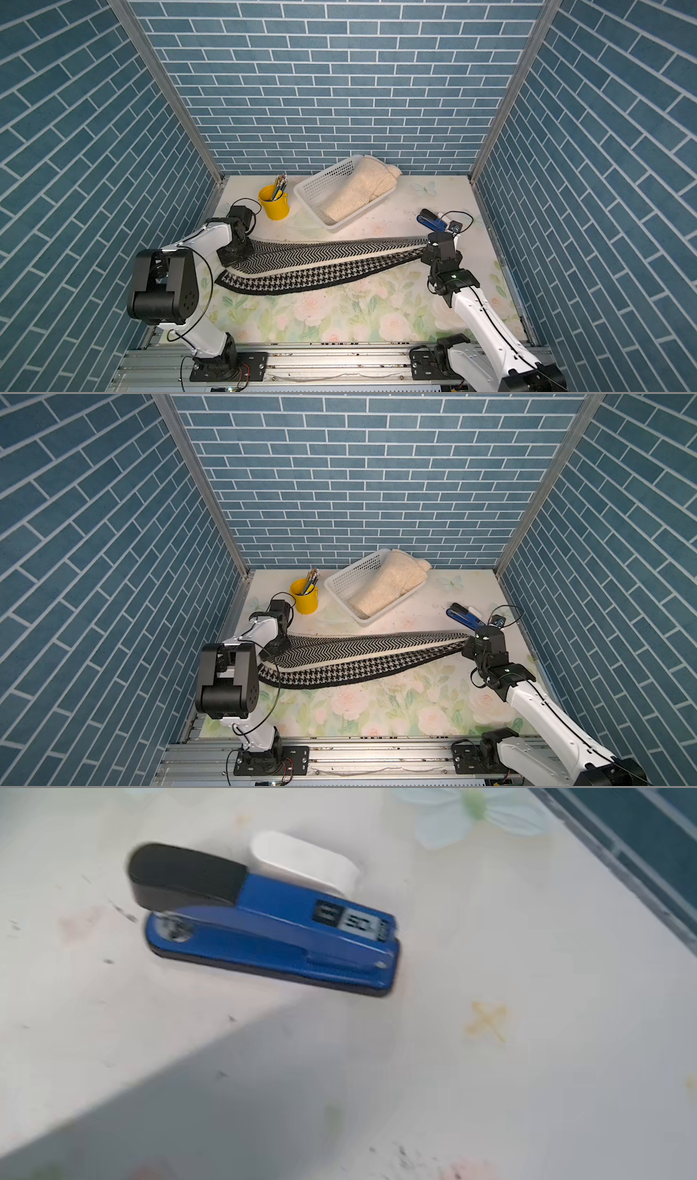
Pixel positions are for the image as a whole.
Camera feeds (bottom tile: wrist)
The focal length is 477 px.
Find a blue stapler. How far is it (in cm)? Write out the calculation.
Pixel: (262, 922)
Opposite edges: (133, 895), (401, 945)
Size in pixels = sqrt((401 - 133)^2 + (945 - 895)^2) = 273 px
True size ≈ 14.8 cm
Depth = focal length * true size / size in pixels = 477 * 14.8 / 273 = 25.9 cm
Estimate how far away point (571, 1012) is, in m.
0.26
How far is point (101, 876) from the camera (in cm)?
33.7
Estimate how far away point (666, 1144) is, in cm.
22.2
